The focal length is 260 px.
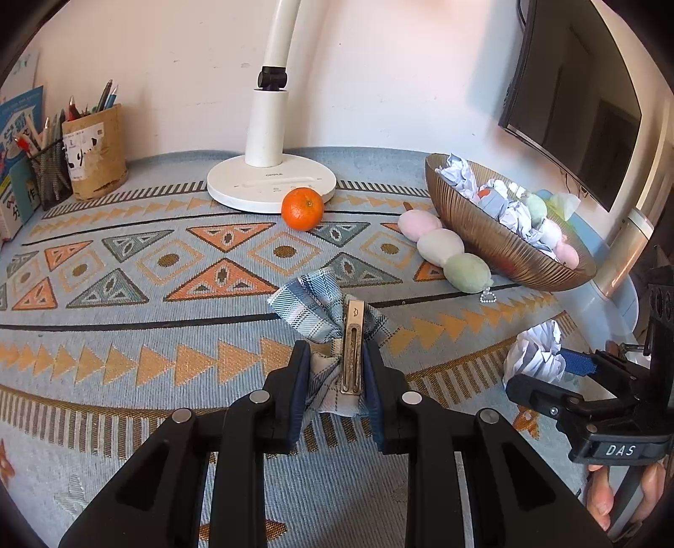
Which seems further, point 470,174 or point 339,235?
point 470,174

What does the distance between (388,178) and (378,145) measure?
6.8 cm

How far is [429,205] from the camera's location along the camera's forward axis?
0.35m

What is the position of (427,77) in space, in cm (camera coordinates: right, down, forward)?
(15.6, -34.1, 31.3)

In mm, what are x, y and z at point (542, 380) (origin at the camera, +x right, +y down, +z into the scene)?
(142, 67, 125)

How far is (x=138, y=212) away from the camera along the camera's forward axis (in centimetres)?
21.8

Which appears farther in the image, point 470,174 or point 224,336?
point 470,174

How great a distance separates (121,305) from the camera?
0.14 meters

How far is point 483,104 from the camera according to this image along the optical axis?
0.36 meters

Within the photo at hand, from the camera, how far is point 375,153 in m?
0.40

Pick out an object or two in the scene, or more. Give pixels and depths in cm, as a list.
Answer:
- three-ball plush (441,249): 21.7 cm
- ball (533,350): 13.3 cm
- patterned tablecloth (127,296): 14.8 cm
- blue plaid bow hair clip (325,307): 13.4 cm

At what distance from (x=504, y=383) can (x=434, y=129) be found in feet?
1.42

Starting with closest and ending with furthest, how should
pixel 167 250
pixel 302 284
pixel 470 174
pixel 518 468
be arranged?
pixel 518 468 < pixel 302 284 < pixel 167 250 < pixel 470 174

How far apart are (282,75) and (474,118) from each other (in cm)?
38.0

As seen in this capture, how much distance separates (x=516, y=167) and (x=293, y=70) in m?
0.56

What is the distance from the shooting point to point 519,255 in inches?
7.15

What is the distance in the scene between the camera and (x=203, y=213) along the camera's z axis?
233mm

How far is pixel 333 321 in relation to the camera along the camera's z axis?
0.13 meters
